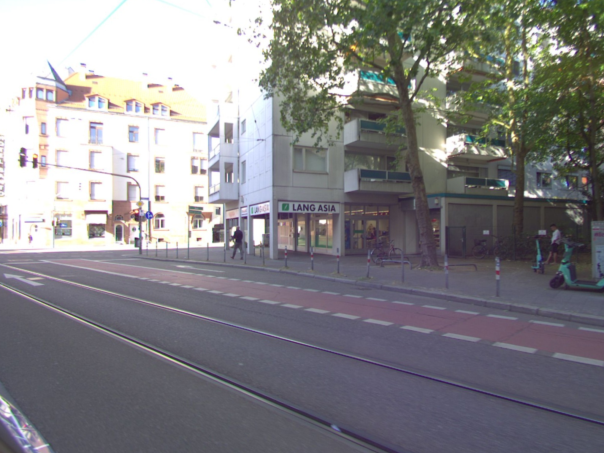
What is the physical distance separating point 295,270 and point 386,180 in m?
9.54

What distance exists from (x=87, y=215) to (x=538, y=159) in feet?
149

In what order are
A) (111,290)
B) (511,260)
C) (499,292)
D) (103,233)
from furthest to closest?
(103,233), (511,260), (111,290), (499,292)

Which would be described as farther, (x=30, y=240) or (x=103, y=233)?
(x=103, y=233)

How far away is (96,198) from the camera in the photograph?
45.2 meters

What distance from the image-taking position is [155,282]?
11.9m

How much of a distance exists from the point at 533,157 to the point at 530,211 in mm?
4888

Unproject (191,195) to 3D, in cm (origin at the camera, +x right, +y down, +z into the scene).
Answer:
(-1415, -388, 4934)

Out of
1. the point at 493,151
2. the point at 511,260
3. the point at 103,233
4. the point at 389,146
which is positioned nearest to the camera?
the point at 511,260

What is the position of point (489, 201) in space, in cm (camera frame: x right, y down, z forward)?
(1097, -138, 2185)

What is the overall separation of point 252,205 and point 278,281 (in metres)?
12.0

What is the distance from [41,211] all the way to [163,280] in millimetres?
39989

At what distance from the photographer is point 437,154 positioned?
25531mm

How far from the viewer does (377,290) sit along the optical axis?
433 inches

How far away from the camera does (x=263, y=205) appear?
2250cm

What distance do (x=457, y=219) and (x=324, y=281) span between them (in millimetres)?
11548

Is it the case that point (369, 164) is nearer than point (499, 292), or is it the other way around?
point (499, 292)

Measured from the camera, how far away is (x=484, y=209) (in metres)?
21.7

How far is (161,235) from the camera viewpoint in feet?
159

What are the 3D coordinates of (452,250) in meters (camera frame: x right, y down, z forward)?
(8.26, 1.27, 20.60)

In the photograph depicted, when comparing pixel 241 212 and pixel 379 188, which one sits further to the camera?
pixel 241 212

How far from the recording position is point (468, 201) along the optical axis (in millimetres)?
21187

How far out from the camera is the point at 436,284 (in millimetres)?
10765
